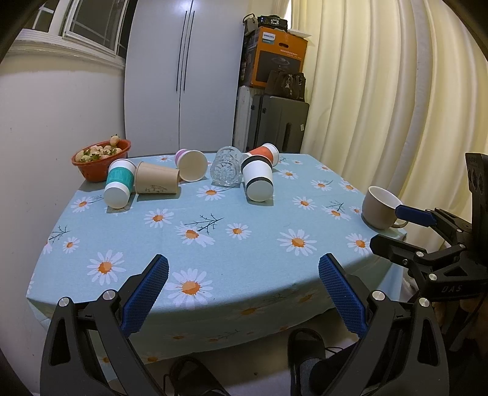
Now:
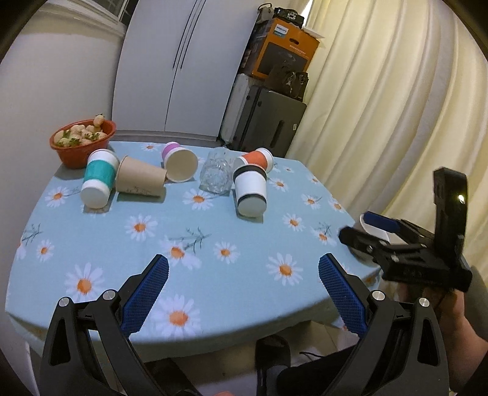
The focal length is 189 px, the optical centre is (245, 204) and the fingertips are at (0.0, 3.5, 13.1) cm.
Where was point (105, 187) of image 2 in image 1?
[125, 187]
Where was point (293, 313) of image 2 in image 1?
[309, 281]
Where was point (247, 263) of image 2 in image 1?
[258, 238]
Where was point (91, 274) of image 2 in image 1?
[112, 257]
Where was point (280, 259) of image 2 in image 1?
[292, 233]
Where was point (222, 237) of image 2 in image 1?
[234, 219]
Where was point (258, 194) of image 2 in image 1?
[263, 177]
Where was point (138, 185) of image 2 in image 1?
[154, 184]
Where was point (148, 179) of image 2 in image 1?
[163, 177]
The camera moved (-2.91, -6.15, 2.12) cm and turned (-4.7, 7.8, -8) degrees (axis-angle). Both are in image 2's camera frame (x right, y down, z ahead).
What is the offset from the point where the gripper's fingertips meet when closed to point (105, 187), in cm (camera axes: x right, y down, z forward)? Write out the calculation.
Same point in image 1: (125, 187)
Lens distortion: too large to triangulate
Depth by eye ≈ 24.5 cm
Right of the camera ≈ -22.7 cm
Down from the camera ≈ -2.7 cm
From the fingertips = (right, down, depth) - fingertips = (-22.7, -2.7, 24.5) - (0.0, 3.5, 13.1) = (-22.7, -6.2, 11.4) cm
Between the fingers? no
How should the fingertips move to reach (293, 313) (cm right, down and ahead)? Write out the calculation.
Same point in image 1: (309, 281)
Lens distortion: too large to triangulate
Depth by eye ≈ 23.8 cm
Right of the camera ≈ 7.1 cm
Down from the camera ≈ 16.1 cm
From the fingertips = (right, down, depth) - fingertips = (7.1, 16.1, 23.8) - (0.0, 3.5, 13.1) = (7.1, 12.6, 10.7) cm
Between the fingers? no
